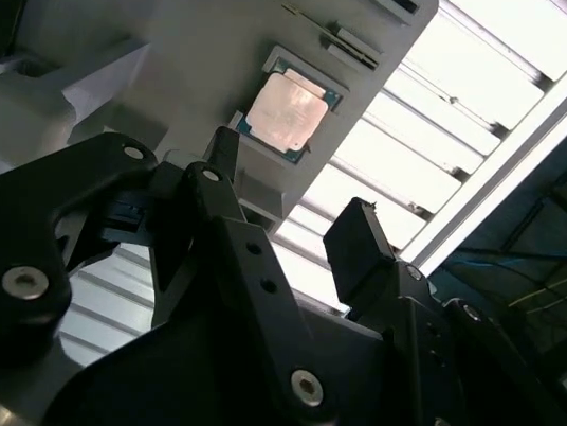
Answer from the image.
Please report the distance between the lens and the spot at pixel <50, 30>.
24.9 cm
Estimate depth: the spot at pixel <549, 307>.
145.4 cm
What's the camera depth reading for the spot at pixel <212, 374>?
6.7 cm
